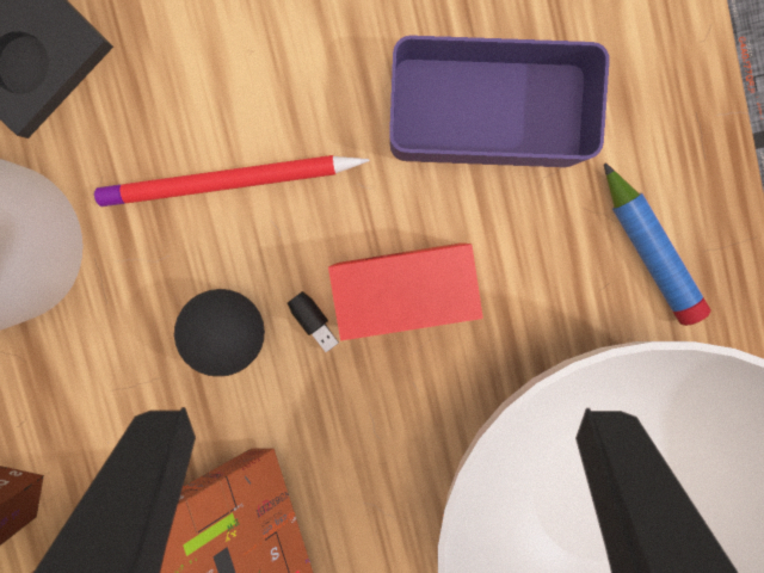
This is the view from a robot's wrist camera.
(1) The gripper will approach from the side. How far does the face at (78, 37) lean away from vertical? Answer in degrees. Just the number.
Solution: 90
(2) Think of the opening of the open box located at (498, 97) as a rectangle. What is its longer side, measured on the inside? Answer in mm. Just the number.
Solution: 94
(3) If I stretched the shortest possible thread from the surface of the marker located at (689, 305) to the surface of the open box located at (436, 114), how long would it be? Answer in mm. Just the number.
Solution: 10
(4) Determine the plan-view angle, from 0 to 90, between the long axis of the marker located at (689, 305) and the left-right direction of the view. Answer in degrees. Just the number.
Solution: 58
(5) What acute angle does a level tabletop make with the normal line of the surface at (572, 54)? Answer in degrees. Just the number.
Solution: 0
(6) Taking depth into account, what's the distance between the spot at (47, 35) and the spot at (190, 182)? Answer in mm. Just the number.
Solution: 99
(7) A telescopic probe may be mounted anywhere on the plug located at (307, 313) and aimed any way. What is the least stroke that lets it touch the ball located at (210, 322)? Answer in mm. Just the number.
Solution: 15
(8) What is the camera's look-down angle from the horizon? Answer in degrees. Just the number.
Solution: 85
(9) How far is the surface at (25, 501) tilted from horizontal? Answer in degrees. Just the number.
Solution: 90
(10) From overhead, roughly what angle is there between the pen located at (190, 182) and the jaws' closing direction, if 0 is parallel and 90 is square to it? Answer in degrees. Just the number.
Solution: 8
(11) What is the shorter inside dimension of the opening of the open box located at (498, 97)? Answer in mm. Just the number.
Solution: 49
